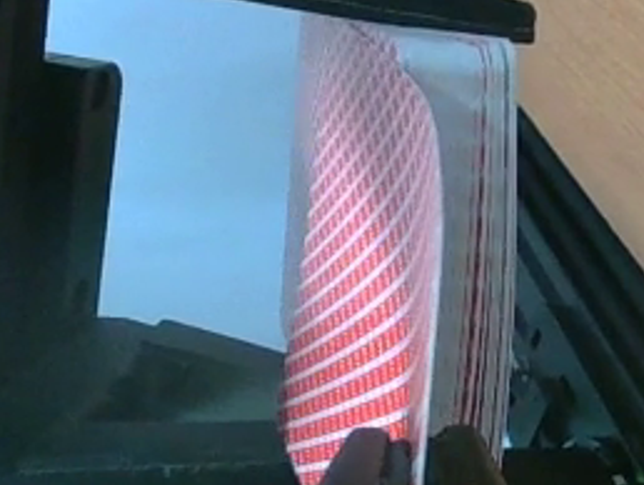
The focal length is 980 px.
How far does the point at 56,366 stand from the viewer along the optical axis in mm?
175

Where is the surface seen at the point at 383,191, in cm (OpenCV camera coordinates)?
(0.7, -0.6, 11.3)

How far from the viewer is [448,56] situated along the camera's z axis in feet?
0.33

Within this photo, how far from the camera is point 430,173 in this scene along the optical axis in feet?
0.33

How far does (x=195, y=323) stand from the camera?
0.67m

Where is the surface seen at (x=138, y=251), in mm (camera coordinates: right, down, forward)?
(-114, 4, 631)

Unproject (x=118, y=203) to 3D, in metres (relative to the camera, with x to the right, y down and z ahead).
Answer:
(-0.122, -0.025, 0.607)

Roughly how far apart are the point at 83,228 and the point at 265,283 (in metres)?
0.48

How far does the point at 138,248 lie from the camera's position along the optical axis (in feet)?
2.07

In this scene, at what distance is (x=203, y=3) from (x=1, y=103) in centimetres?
41.2

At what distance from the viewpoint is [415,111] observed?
0.10 meters

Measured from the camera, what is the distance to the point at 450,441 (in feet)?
0.27

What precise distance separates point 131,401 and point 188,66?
41.6 cm

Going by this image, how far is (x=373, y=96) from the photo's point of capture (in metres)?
0.11

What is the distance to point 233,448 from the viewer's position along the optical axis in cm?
15.1

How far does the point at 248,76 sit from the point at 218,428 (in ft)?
1.42

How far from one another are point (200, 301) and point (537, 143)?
0.28 meters
